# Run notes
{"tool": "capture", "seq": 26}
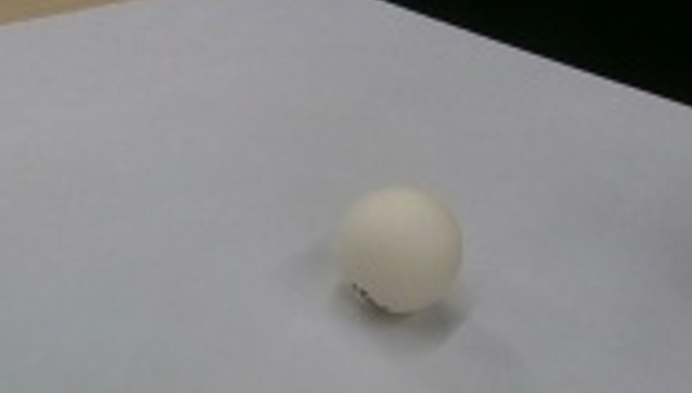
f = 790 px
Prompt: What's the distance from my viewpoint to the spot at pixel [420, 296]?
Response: Roughly 9.6 inches

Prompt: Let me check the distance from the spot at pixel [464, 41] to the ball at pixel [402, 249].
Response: Roughly 12.2 inches

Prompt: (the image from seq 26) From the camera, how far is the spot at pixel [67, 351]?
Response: Roughly 8.5 inches

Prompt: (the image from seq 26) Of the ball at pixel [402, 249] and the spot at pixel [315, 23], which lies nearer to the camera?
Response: The ball at pixel [402, 249]

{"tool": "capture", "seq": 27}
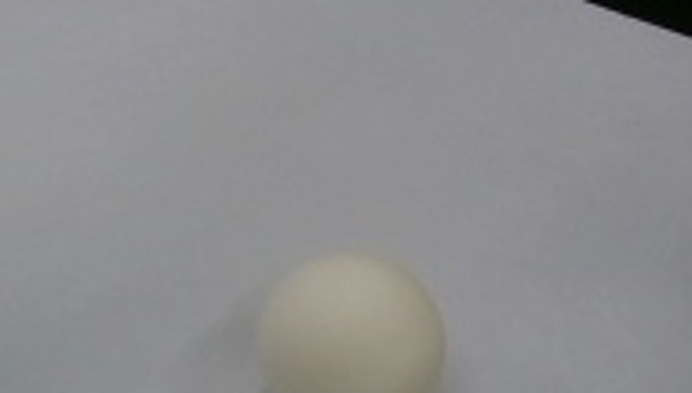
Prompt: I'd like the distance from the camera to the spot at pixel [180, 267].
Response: Roughly 8.3 inches

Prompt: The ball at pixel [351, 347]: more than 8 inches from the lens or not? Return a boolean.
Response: False

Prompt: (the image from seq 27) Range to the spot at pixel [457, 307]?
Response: Roughly 8.6 inches

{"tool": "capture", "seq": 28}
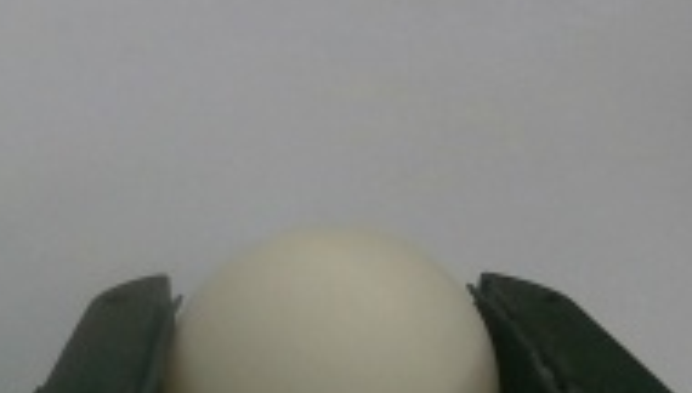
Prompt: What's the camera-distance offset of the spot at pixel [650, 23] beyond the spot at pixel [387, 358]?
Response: Roughly 14.1 inches

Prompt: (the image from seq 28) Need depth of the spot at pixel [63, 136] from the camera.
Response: Roughly 9.9 inches

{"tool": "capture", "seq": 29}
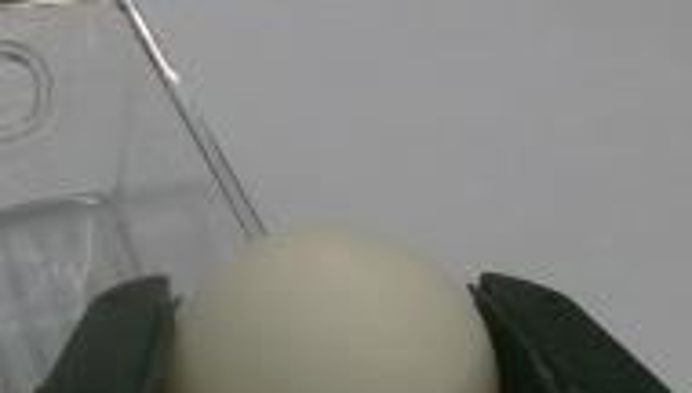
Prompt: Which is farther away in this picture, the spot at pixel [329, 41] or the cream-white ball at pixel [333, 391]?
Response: The spot at pixel [329, 41]

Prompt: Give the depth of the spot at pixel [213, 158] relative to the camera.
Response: Roughly 6.8 inches

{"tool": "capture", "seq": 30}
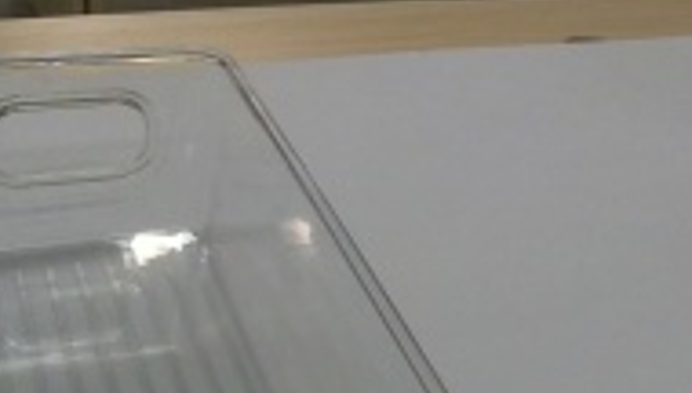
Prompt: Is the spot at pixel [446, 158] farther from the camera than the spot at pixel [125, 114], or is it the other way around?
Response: The spot at pixel [446, 158]

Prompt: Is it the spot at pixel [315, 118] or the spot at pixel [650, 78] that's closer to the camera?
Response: The spot at pixel [315, 118]

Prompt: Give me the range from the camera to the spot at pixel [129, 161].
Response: Roughly 10.3 inches

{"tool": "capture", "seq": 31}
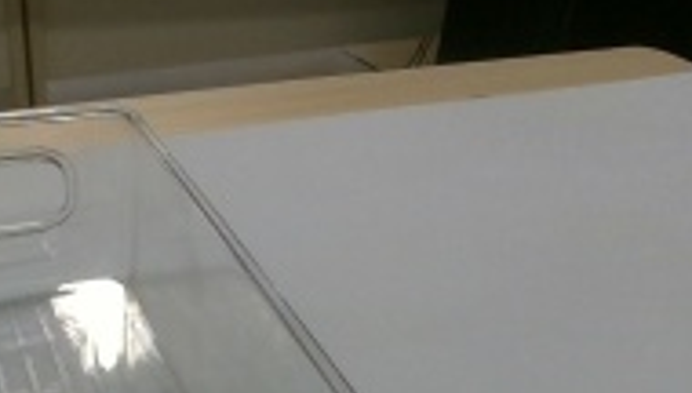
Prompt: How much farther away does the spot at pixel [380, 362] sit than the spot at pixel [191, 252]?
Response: Roughly 2.2 inches

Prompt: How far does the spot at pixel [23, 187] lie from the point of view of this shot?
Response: Roughly 10.6 inches

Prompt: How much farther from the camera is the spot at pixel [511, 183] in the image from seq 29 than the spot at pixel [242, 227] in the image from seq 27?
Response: 3.2 inches

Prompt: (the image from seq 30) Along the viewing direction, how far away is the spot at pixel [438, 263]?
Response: Roughly 12.2 inches

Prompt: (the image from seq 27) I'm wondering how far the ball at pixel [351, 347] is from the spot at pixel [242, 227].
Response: Roughly 3.3 inches

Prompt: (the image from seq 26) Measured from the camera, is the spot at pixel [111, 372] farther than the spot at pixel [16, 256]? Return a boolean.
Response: False

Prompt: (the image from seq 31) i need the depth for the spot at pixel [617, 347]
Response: Roughly 12.7 inches

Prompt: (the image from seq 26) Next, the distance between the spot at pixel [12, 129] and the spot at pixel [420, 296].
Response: Roughly 7.5 inches

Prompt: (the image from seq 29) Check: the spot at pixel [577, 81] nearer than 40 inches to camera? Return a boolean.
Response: True

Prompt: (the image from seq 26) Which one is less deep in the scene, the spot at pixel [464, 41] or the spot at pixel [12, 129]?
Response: The spot at pixel [12, 129]

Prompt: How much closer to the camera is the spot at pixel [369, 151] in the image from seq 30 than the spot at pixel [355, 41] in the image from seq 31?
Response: 60.1 inches

